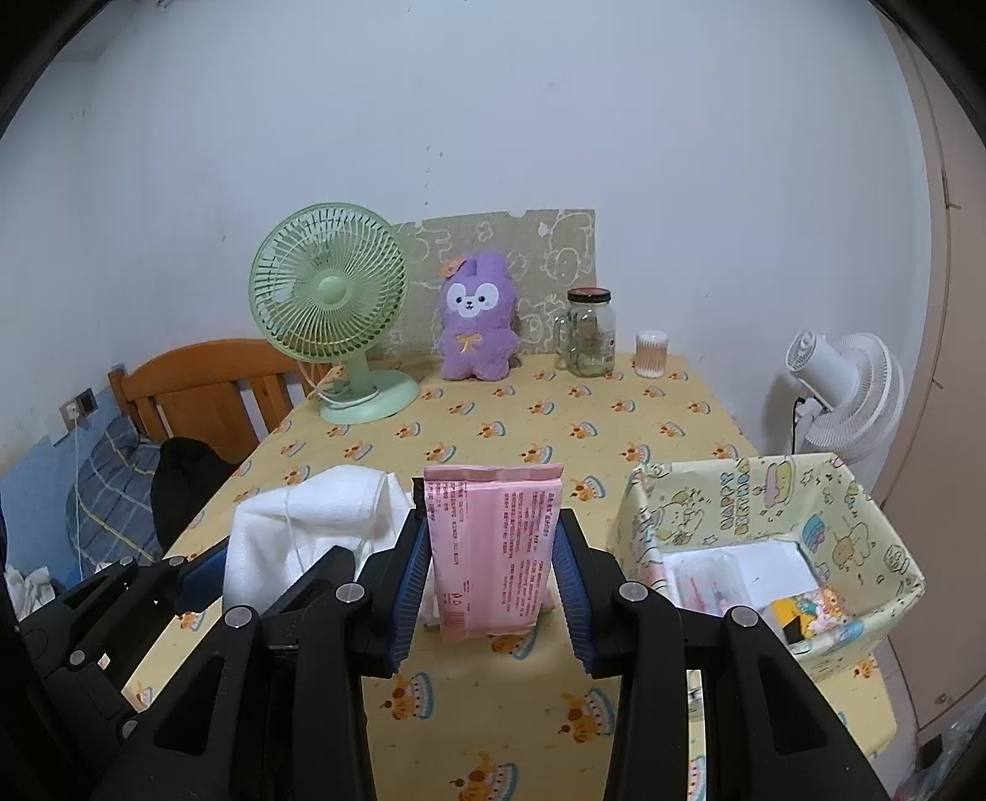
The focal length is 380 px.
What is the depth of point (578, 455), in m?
0.434
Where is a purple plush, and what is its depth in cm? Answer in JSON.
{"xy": [477, 343], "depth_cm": 61.2}
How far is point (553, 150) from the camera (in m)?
0.535
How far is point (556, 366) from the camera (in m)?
0.669
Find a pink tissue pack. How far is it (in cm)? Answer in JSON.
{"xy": [491, 518], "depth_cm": 10.7}
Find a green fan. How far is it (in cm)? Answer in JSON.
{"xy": [326, 276], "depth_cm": 40.8}
